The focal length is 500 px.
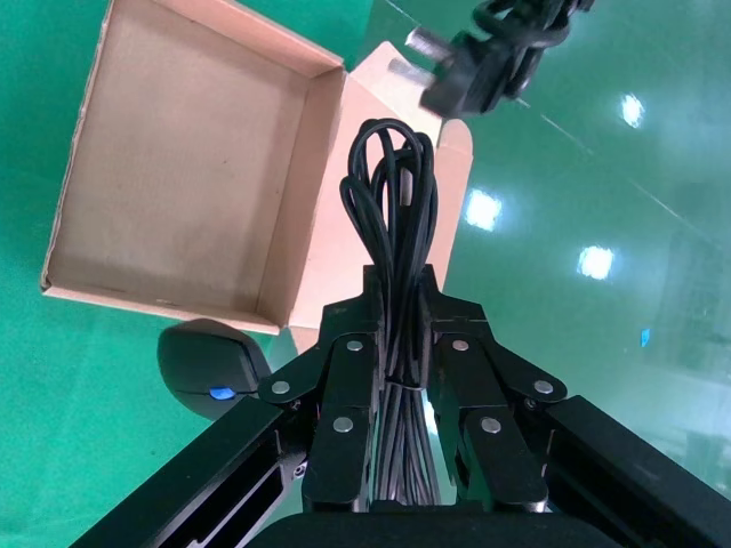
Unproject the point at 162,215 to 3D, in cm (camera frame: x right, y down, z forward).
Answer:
(-16.5, -4.8, 40.6)

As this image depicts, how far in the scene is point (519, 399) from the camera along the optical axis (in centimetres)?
10.0

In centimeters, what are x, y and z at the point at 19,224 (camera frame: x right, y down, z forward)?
(-24.7, -3.6, 35.6)

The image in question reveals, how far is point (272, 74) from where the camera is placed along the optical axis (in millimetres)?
444

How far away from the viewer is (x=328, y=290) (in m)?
0.487

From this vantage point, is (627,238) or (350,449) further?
(627,238)

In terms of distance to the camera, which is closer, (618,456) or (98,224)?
(618,456)

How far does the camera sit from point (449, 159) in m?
0.565

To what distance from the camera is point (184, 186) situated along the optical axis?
41.4 centimetres

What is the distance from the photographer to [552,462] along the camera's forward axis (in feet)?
0.314

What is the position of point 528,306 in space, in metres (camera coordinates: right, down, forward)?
(0.227, 0.046, 0.693)

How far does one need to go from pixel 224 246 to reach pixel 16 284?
0.506 ft

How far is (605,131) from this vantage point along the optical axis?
30.18 inches

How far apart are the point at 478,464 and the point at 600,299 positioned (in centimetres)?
79.9

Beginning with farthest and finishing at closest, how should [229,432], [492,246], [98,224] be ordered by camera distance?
[492,246], [98,224], [229,432]

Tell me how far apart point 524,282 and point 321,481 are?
647 millimetres

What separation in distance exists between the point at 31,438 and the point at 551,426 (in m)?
0.408

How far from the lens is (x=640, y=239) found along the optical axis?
851 mm

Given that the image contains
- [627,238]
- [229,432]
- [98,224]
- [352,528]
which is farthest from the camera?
[627,238]

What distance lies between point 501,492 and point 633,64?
908 mm

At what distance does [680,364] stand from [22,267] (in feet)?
3.603

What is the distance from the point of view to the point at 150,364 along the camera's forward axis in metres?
0.415
